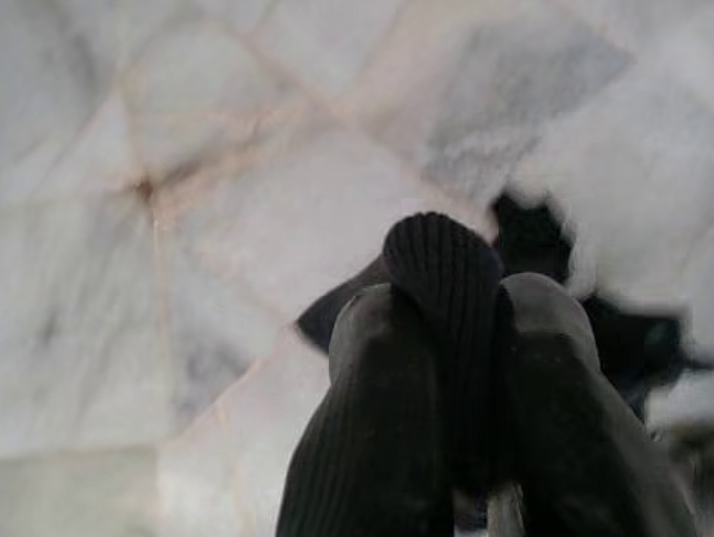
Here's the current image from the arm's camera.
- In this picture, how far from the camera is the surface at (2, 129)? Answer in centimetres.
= 85.3
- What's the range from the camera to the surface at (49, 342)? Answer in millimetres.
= 797
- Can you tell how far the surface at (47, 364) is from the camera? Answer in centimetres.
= 79.4
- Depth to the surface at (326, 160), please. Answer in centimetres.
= 70.8
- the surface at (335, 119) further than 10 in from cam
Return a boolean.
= True
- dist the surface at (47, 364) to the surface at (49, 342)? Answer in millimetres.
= 28
